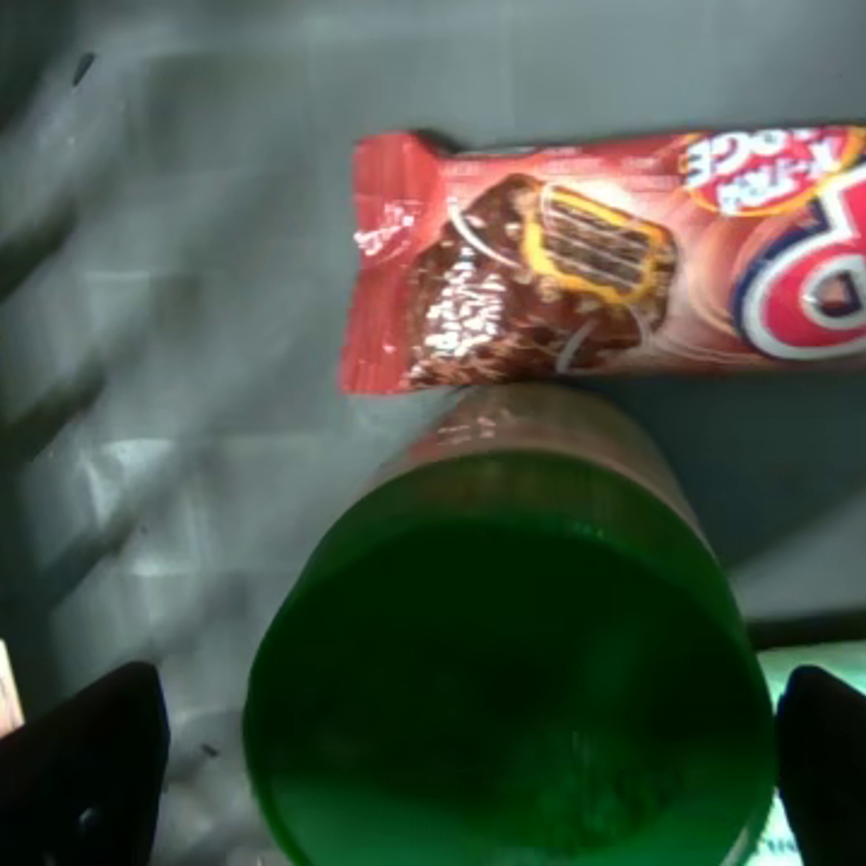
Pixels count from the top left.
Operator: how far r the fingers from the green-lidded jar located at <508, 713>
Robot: 1.2 centimetres
